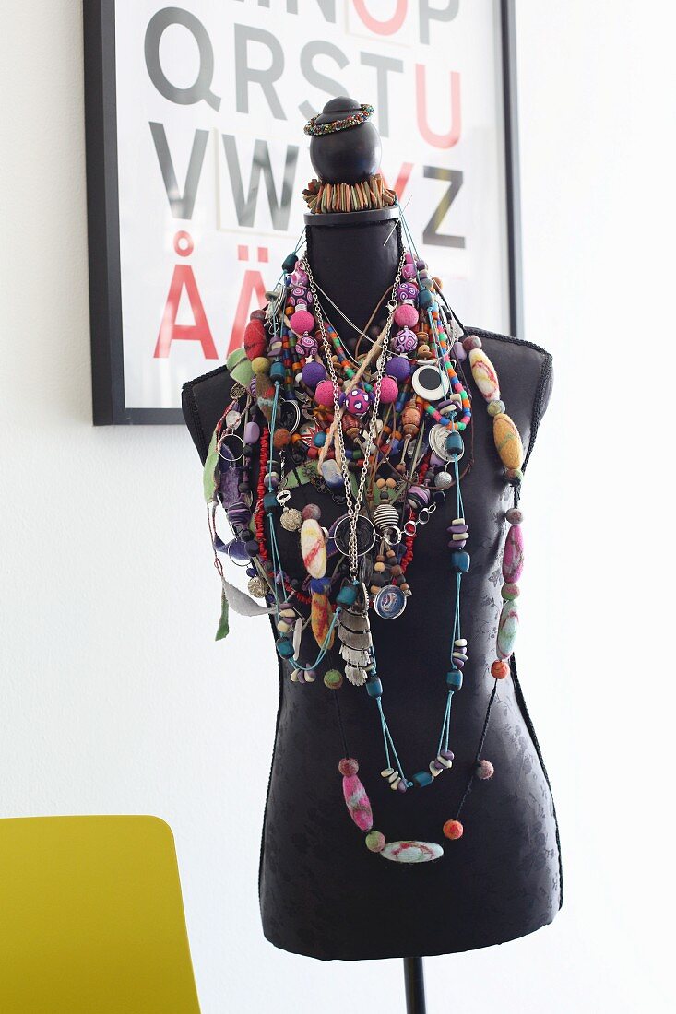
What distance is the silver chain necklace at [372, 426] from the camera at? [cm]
156.6 cm
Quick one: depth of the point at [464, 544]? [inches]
61.4 in
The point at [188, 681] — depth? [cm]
215.2 cm
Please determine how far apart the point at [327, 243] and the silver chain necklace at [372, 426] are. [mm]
186 mm
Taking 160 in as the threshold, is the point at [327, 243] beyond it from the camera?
no
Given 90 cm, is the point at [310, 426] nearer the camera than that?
no
